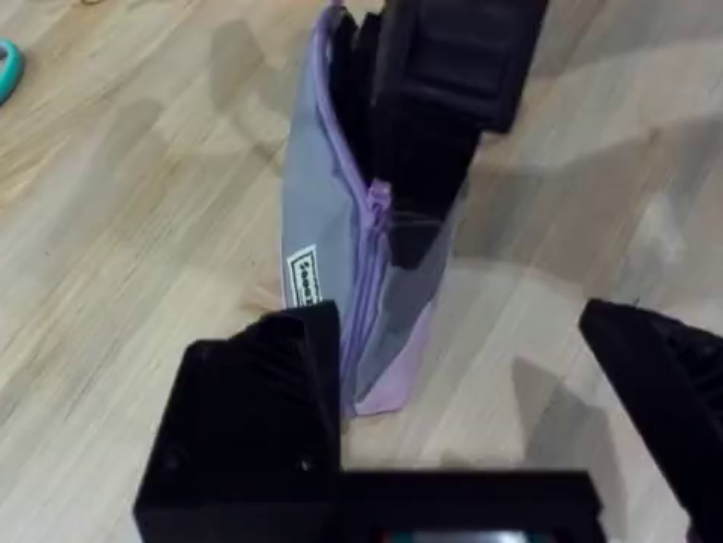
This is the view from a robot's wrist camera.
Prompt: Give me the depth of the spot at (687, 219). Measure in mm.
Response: about 353 millimeters

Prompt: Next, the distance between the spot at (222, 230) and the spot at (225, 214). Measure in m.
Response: about 0.011 meters

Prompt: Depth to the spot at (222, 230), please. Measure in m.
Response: about 0.357 meters

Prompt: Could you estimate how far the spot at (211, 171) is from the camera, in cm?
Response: about 37.5 centimeters

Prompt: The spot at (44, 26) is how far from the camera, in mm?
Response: about 430 millimeters

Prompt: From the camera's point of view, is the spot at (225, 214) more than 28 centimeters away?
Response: yep

